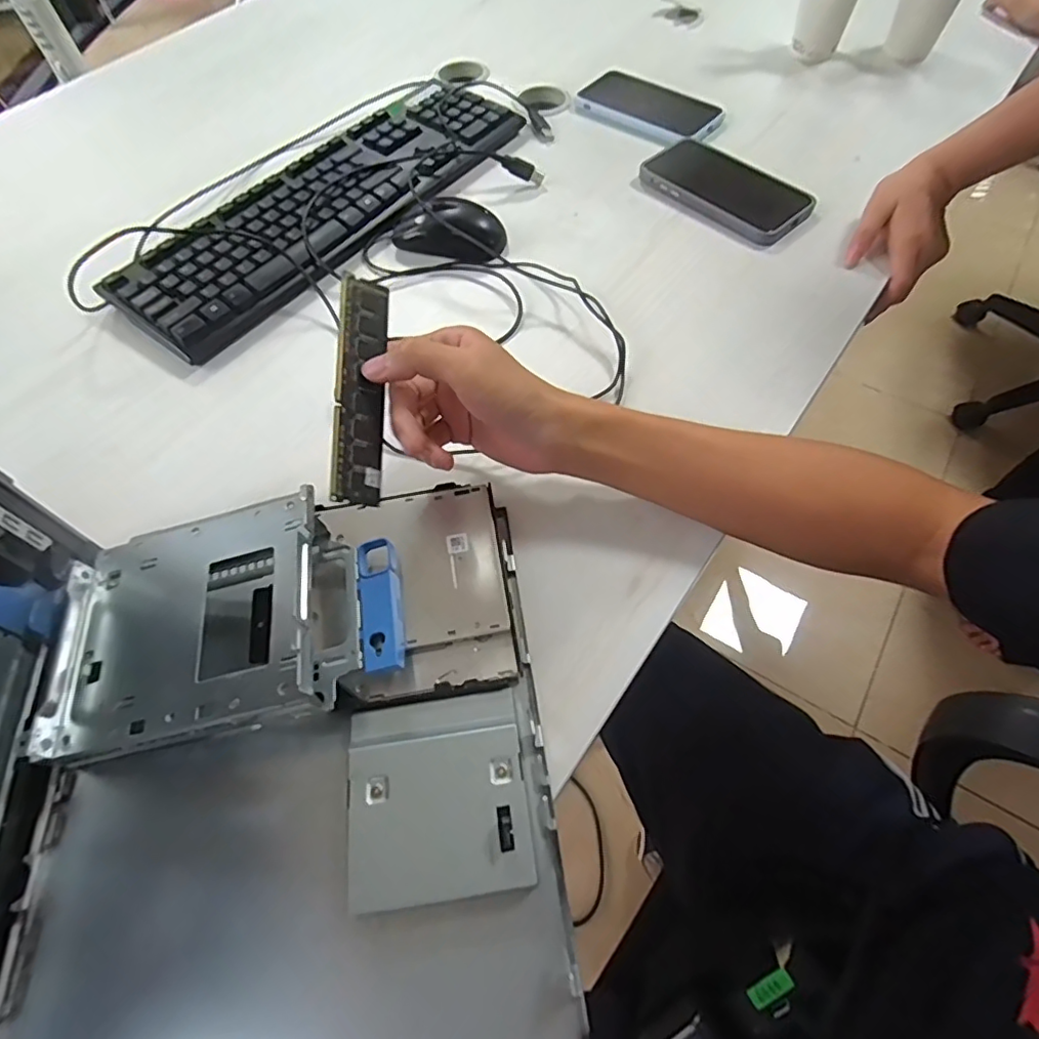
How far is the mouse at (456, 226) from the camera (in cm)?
55.0
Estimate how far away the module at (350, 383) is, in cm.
33.2
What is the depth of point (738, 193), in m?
0.571
